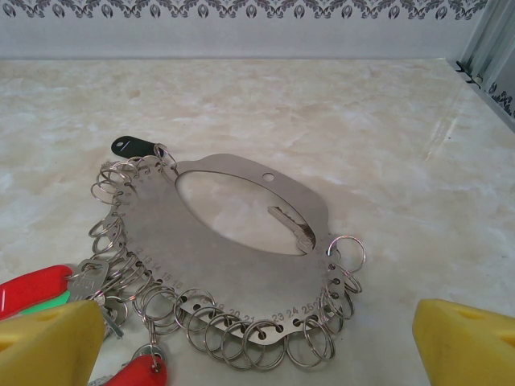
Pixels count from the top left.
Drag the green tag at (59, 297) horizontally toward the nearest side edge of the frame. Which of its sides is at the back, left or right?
right
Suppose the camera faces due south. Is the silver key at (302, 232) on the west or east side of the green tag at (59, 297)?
west
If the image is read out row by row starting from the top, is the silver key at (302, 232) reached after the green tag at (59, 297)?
no
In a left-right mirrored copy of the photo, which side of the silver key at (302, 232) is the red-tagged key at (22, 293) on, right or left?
right
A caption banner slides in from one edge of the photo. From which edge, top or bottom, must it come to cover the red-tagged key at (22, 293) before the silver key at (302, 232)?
bottom
